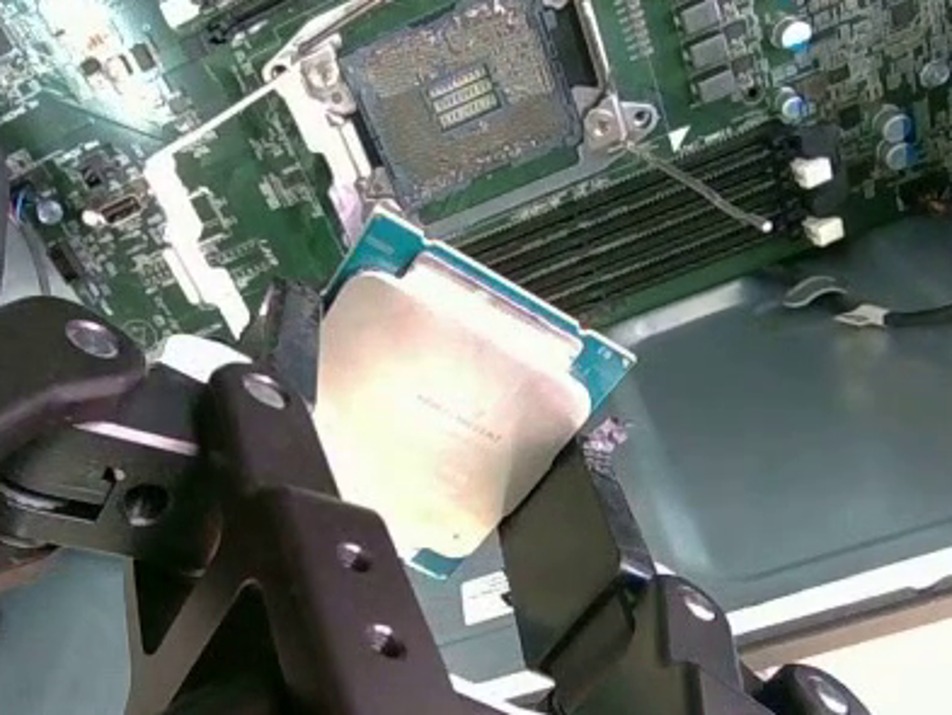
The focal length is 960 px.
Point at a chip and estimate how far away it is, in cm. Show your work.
Pixel: (461, 93)
Edge pixels: (372, 131), (556, 56)
Size in pixels = √((556 - 372)² + (131 - 56)²) = 199 px
Physical size ≈ 5.7 cm
Distance from the camera = focal length · physical size / size in pixels = 960 · 5.7 / 199 = 27.5 cm
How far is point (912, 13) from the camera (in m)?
0.268
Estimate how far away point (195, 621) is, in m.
0.097
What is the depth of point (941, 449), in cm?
22.8
